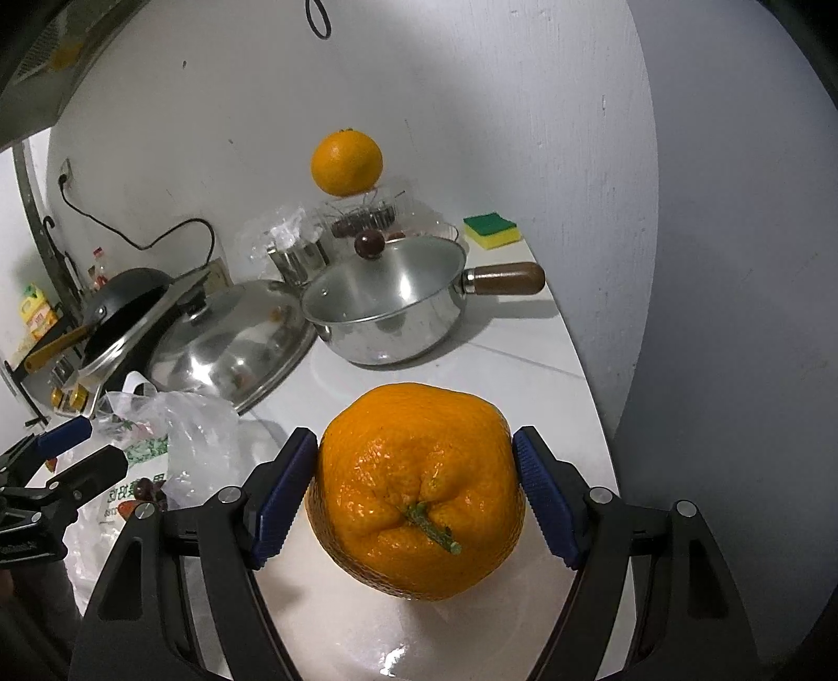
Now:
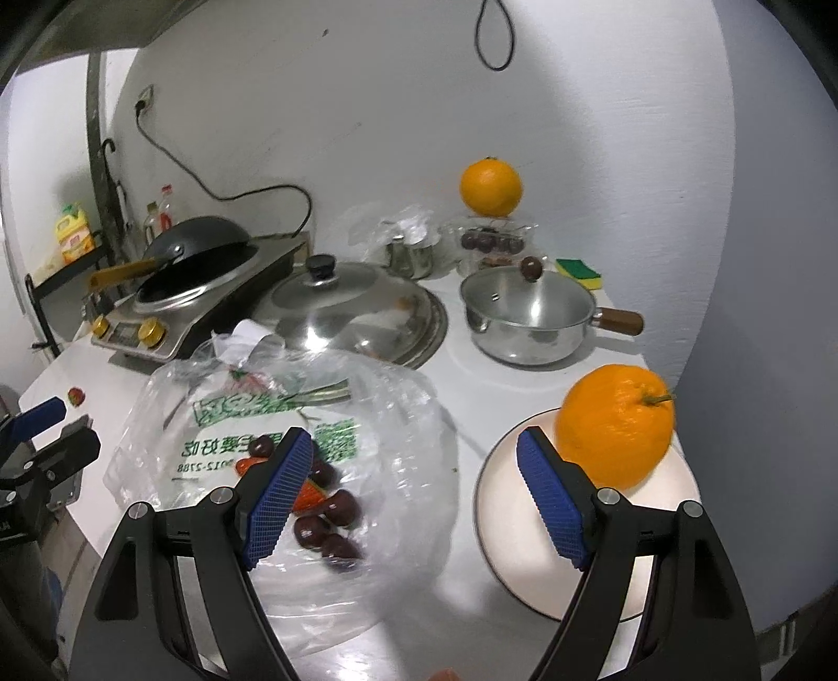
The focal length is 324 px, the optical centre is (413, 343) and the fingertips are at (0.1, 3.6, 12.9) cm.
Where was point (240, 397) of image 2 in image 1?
[139, 444]
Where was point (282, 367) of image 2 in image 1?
[156, 411]
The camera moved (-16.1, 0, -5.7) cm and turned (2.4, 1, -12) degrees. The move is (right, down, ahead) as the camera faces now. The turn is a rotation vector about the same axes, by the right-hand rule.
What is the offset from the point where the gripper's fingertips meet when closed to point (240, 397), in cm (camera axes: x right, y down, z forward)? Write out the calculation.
Match in image 1: (139, 444)
Lens distortion: too large to triangulate
Depth by eye ≈ 31.3 cm
Right of the camera ≈ -18.9 cm
Down from the camera ≈ 5.9 cm
From the fingertips = (right, down, depth) − fingertips = (-18.9, 5.9, 31.3) − (0.1, 3.6, 12.9) = (-19.0, 2.3, 18.4) cm
Is that point where the fingertips would close? no
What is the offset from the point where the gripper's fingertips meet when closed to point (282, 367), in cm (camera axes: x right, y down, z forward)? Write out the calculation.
Match in image 1: (156, 411)
Lens distortion: too large to triangulate
Depth by eye ≈ 29.6 cm
Right of the camera ≈ -12.8 cm
Down from the camera ≈ 2.3 cm
From the fingertips = (right, down, depth) − fingertips = (-12.8, 2.3, 29.6) − (0.1, 3.6, 12.9) = (-12.9, -1.3, 16.7) cm
Is that point where the fingertips would close? no
